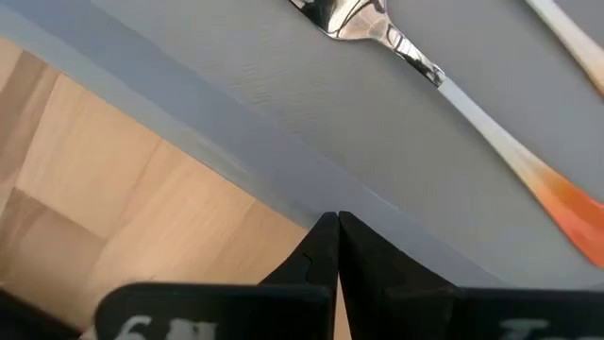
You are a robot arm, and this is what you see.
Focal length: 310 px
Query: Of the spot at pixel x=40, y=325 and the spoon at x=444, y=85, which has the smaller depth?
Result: The spoon at x=444, y=85 is closer to the camera.
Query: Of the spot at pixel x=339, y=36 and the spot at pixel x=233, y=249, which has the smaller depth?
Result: The spot at pixel x=339, y=36 is closer to the camera.
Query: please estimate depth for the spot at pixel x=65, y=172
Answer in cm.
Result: I'd estimate 12.8 centimeters.
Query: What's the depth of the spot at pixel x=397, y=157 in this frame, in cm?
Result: The spot at pixel x=397, y=157 sits about 12.0 centimeters away.
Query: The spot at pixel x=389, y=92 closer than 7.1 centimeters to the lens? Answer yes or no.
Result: no
